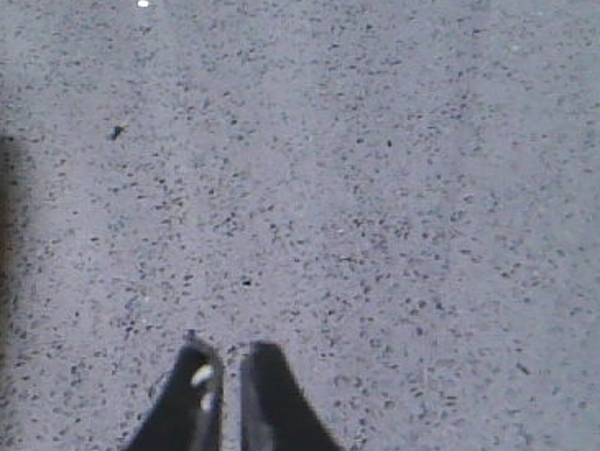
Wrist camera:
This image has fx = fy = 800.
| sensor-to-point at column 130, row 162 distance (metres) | 0.316 |
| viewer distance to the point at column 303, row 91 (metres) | 0.344 |
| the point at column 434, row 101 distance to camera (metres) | 0.337 |
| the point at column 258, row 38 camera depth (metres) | 0.371 |
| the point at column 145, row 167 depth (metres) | 0.314 |
